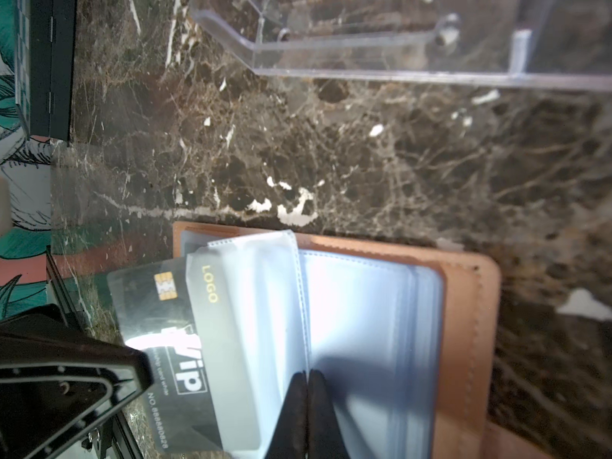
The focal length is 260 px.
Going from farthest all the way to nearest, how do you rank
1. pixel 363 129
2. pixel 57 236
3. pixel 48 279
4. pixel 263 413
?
1. pixel 48 279
2. pixel 57 236
3. pixel 263 413
4. pixel 363 129

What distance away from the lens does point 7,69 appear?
16.07 inches

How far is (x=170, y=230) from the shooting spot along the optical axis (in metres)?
0.175

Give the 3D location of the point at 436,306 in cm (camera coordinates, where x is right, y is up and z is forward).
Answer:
(3.5, -1.9, 6.9)

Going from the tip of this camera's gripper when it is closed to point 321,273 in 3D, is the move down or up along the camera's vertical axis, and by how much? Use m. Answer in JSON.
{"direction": "up", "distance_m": 0.038}

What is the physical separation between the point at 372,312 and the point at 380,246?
0.019 m

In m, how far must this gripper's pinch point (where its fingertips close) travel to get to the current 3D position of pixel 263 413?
0.030

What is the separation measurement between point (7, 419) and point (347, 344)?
152 mm

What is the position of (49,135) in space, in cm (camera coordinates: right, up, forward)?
(-32.9, 11.3, 33.0)

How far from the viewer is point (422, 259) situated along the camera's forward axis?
7.3 cm

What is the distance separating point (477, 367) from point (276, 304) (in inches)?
2.56

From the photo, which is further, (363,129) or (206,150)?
(206,150)

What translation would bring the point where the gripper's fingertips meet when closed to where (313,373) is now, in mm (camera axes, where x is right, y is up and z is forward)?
(3, 6, -5)

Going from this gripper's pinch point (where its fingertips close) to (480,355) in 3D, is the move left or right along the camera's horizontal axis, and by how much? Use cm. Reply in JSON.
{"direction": "right", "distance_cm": 4.4}

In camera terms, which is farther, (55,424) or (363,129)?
(55,424)

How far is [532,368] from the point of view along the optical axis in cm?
6.2

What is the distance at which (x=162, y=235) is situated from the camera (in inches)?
7.17

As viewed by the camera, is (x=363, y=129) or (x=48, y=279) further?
(x=48, y=279)

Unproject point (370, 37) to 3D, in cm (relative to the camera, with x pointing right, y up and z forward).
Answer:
(2.1, 5.7, 8.4)

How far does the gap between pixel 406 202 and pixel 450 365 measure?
0.044 m

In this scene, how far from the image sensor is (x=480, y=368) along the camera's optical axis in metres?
0.064

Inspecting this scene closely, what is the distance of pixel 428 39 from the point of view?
74mm

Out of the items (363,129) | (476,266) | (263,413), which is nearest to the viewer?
(476,266)

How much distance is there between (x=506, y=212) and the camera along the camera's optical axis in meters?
0.064

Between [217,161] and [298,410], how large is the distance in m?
0.115

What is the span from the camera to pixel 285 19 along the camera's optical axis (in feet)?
0.347

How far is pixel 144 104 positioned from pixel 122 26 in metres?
0.077
